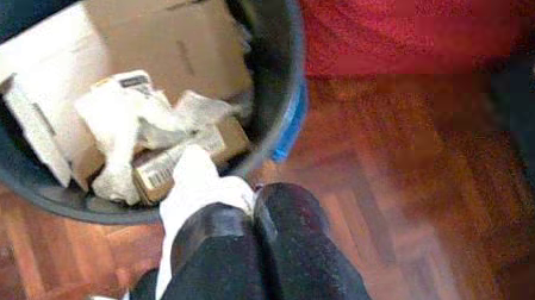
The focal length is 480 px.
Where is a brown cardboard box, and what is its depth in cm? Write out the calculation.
Pixel: (151, 26)
Opposite edges: (22, 129), (226, 5)
Size in pixels = √((226 - 22)² + (129 - 5)²) = 239 px
Real size ≈ 23.8 cm
Distance from the camera = focal length · real size / size in pixels = 480 · 23.8 / 239 = 47.8 cm
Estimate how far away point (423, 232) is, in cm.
68.2
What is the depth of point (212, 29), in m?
0.505
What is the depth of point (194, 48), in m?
0.512
